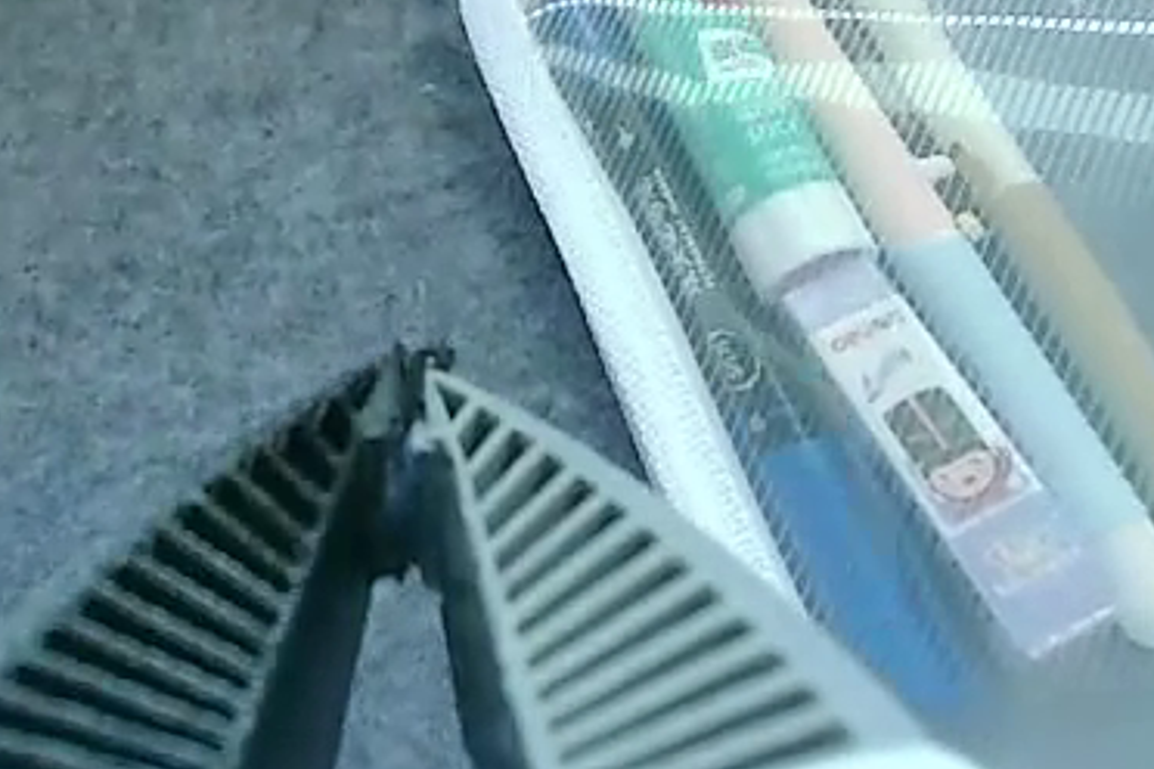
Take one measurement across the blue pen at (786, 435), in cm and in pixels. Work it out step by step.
True size ≈ 14.3 cm
Edge pixels: (537, 2), (945, 712)
Size in pixels = √((945 - 537)² + (712 - 2)²) = 819 px
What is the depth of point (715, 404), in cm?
21.9
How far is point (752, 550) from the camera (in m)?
0.204
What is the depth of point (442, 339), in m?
0.236
